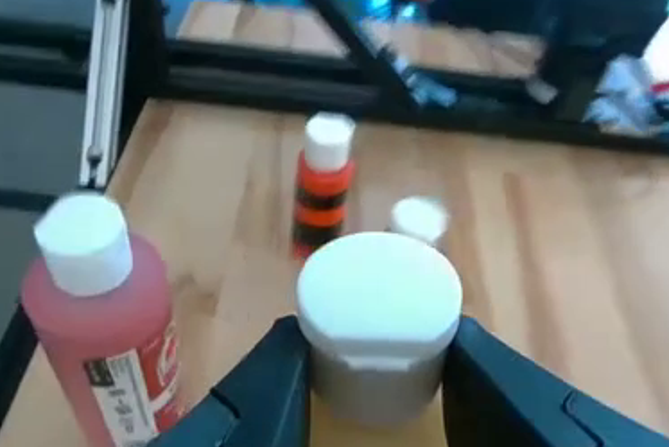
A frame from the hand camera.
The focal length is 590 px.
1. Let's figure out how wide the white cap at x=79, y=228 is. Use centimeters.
Approximately 2.5 cm
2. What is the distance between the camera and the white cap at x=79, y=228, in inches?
Approximately 7.2 in
